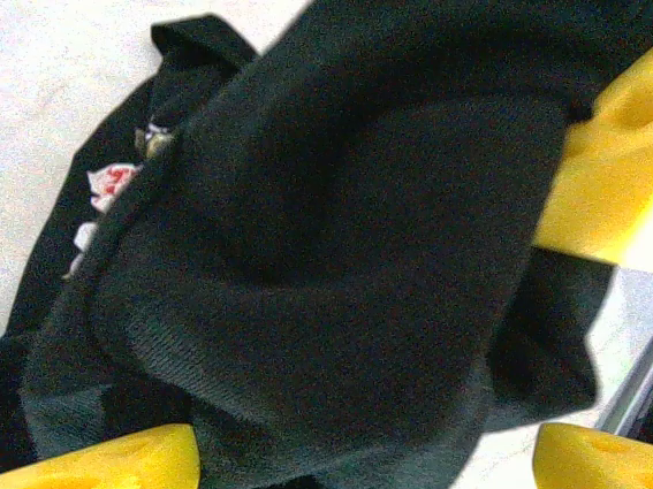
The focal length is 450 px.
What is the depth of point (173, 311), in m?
0.079
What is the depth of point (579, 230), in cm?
9.3
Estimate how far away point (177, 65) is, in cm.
33.9
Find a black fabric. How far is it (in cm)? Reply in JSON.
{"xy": [274, 250], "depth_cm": 8.7}
